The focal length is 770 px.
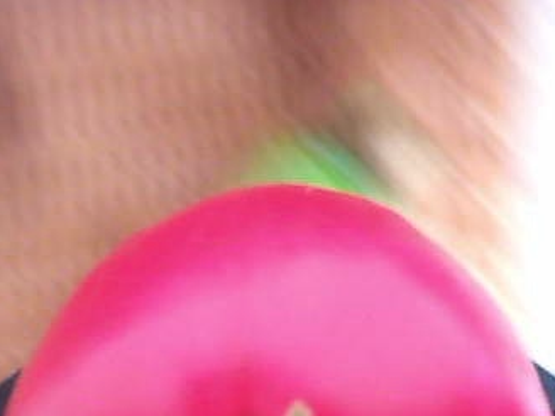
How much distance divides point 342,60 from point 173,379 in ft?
0.468

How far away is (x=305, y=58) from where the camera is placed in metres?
0.204

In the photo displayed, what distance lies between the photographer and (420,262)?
9.0 cm

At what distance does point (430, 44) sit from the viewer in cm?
20.7

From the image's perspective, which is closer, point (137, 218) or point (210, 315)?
point (210, 315)

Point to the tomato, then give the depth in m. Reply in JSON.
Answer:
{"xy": [276, 393], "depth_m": 0.077}

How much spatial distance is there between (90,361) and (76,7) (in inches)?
5.26

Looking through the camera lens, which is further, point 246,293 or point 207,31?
point 207,31

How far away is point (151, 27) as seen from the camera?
19.6cm

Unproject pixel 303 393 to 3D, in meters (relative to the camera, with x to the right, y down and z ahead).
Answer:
(0.003, 0.018, 0.077)

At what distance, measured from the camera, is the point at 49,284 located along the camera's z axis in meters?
0.208

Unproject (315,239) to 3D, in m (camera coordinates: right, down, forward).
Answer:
(0.004, 0.004, 0.087)

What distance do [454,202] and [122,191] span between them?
9.2cm

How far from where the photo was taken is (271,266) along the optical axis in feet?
0.275

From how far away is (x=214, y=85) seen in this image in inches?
7.96

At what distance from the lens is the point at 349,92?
207mm

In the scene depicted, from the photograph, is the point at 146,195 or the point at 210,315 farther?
the point at 146,195
